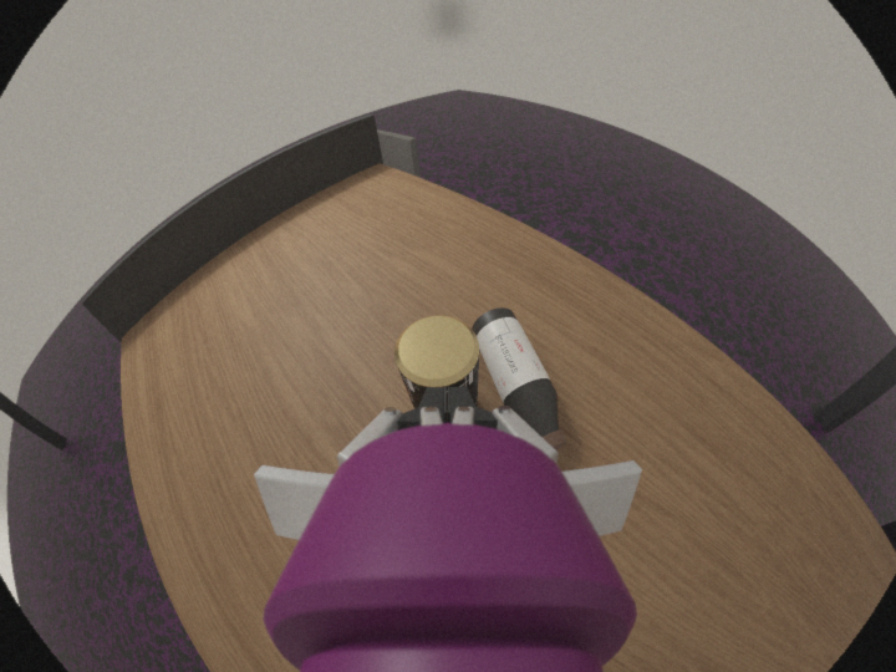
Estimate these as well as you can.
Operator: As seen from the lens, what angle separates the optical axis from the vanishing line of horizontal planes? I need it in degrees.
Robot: 54°.
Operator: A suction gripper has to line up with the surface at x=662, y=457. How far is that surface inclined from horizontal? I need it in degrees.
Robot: 0°.
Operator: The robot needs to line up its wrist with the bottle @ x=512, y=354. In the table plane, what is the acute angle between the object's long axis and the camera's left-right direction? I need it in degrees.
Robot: 73°.
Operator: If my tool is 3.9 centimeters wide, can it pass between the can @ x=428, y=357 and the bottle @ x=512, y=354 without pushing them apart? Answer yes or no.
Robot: No.
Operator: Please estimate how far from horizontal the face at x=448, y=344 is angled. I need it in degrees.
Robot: 0°.
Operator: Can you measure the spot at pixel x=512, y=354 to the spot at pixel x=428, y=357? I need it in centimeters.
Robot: 11.0 centimeters.
